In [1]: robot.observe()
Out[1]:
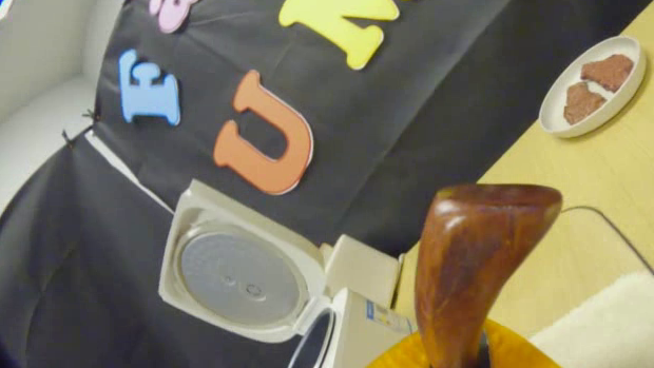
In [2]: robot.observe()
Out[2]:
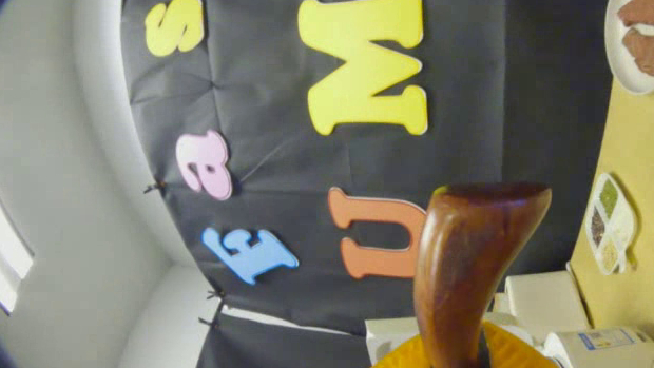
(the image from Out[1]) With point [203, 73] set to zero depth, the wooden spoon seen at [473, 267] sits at -79.6 centimetres.
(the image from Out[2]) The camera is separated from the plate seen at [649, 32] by 25.0 centimetres.
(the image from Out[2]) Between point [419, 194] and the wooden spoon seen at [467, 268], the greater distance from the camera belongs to point [419, 194].
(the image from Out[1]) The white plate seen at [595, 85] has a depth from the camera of 37.9 centimetres.
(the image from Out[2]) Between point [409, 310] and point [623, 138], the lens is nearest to point [623, 138].
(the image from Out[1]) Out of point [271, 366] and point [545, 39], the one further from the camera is point [271, 366].
